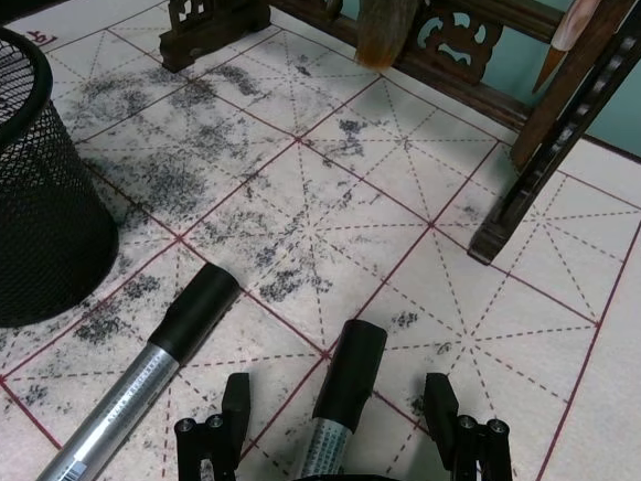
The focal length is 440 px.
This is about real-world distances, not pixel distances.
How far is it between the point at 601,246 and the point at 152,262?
0.25 metres

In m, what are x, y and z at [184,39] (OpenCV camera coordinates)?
(-0.095, -0.142, 0.306)

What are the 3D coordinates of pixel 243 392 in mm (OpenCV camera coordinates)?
(-27, 52, 148)

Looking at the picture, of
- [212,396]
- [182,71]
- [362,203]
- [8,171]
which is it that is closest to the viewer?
[8,171]

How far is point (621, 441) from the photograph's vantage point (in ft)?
0.61

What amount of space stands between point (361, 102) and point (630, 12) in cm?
16.7

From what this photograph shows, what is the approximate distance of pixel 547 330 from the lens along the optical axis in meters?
0.21

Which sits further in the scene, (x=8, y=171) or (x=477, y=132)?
(x=477, y=132)

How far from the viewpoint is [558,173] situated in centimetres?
28.5

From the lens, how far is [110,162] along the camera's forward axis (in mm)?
258

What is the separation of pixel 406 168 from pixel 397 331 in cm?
11.2

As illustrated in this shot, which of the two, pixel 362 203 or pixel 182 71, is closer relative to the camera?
pixel 362 203

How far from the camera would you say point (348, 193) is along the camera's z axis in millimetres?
257

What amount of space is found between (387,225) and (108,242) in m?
0.15

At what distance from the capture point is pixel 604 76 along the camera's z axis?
17.9cm

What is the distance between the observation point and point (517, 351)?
207mm

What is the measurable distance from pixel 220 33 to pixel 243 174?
0.14 m

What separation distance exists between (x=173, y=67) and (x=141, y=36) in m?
0.05

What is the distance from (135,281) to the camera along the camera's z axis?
8.42 inches

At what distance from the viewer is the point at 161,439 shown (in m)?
0.17

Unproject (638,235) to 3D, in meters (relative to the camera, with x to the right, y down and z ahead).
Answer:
(0.188, -0.003, 0.257)

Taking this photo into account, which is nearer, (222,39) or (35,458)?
(35,458)

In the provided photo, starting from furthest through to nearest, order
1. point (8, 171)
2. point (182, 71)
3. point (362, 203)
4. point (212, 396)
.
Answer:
point (182, 71)
point (362, 203)
point (212, 396)
point (8, 171)
